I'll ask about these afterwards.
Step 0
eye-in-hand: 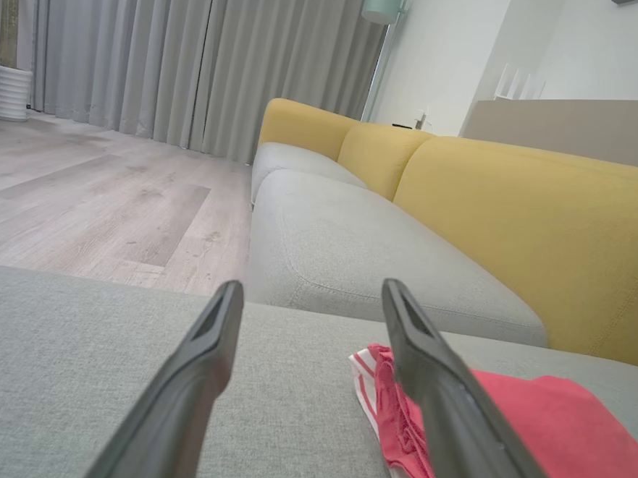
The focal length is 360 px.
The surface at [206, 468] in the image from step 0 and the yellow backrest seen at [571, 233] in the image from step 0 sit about 33 inches from each other.
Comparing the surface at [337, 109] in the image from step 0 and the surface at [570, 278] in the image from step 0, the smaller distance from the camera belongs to the surface at [570, 278] in the image from step 0.
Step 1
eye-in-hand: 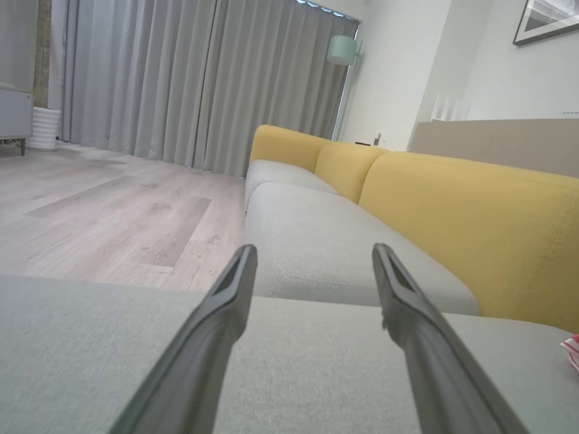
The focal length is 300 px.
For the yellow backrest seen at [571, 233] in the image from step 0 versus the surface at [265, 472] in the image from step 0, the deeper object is the yellow backrest seen at [571, 233] in the image from step 0.
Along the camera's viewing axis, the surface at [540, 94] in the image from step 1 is 50 inches out.
